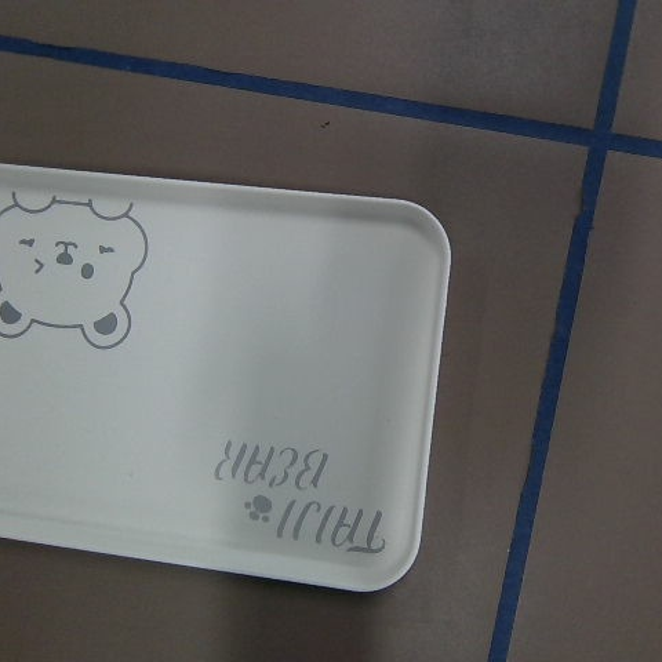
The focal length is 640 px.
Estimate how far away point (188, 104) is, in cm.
39.0
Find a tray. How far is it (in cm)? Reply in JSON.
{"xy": [185, 371], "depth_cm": 38.2}
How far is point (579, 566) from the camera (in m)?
0.36
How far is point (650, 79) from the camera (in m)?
0.37
